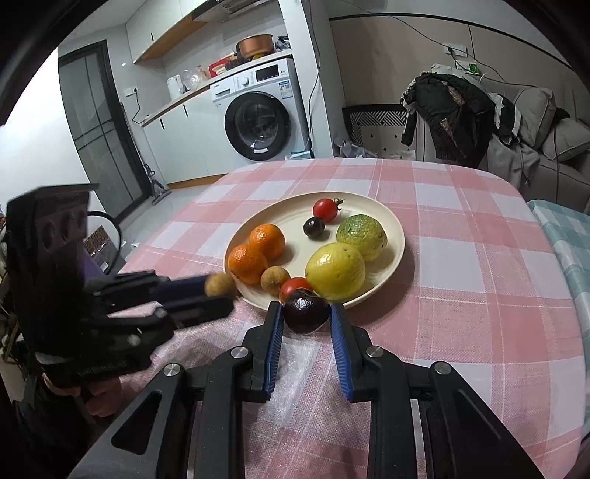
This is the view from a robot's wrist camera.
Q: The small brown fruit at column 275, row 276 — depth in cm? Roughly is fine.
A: Somewhere near 22 cm.
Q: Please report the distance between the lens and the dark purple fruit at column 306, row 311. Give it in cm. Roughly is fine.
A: Roughly 12 cm from the viewpoint.
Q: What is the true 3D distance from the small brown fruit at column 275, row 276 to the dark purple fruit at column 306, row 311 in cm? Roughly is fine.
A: Best guess: 11 cm.
